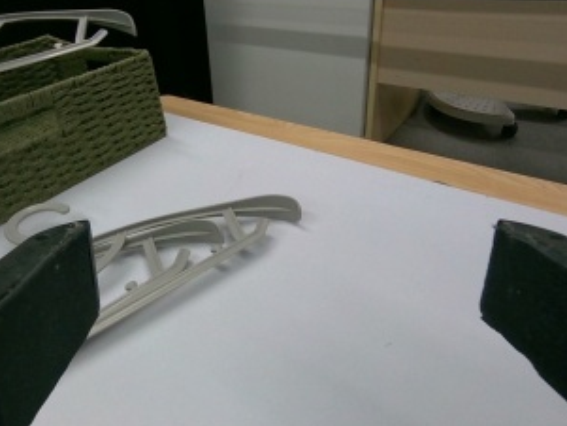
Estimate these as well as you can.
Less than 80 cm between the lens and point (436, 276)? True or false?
true
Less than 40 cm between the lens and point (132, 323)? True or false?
true
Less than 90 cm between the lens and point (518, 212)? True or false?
true
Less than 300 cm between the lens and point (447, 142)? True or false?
true
